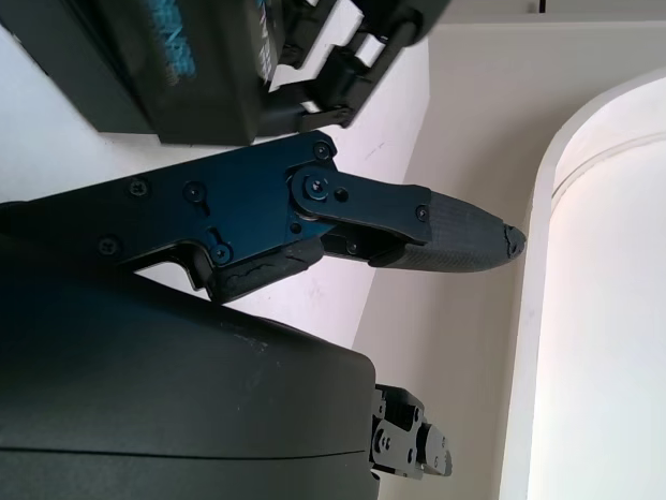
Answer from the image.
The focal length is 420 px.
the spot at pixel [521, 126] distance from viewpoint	989 millimetres.
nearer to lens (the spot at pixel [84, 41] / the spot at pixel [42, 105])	The spot at pixel [84, 41].
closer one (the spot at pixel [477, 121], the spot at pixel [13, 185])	The spot at pixel [13, 185].
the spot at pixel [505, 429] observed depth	580 millimetres.
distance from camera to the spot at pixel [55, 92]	186 millimetres.
